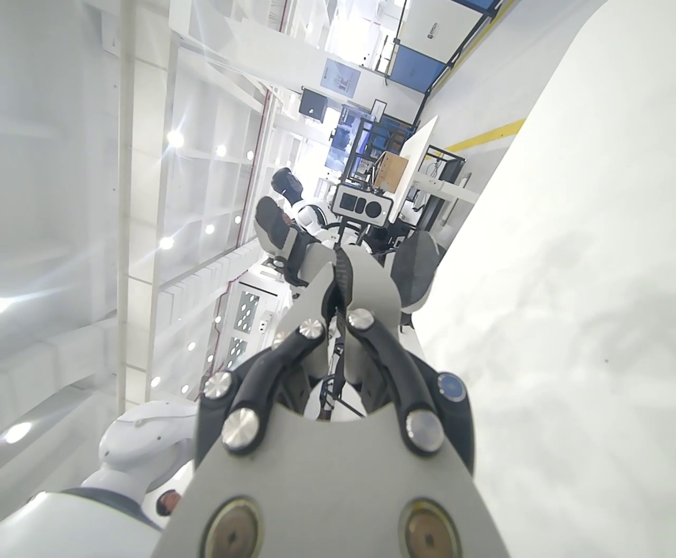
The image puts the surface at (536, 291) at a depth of 0.28 m.
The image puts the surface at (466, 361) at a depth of 0.34 m.
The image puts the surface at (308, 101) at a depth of 4.36 m.
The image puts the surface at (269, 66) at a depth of 3.30 m.
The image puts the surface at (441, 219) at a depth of 2.23 m.
